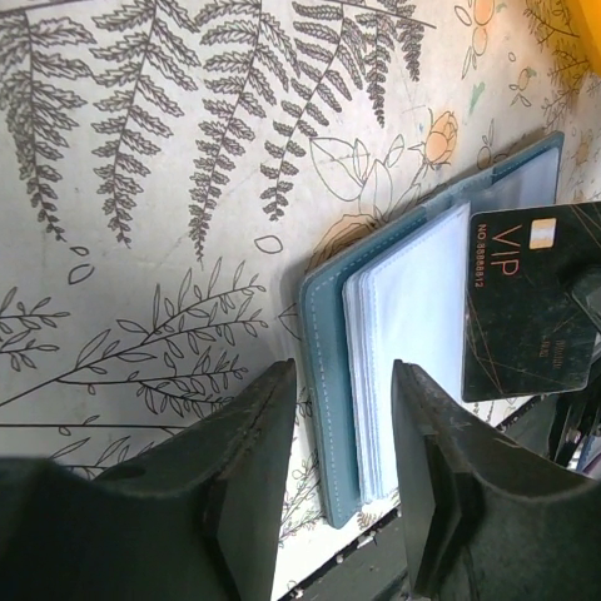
> Which way is the black credit card located at (531, 301) from the fingertips, left or right, and how far?
right 7.0 cm
> How far does the TCP still need to travel forward to reach the level of the black credit card located at (531, 301)?
5.1 cm
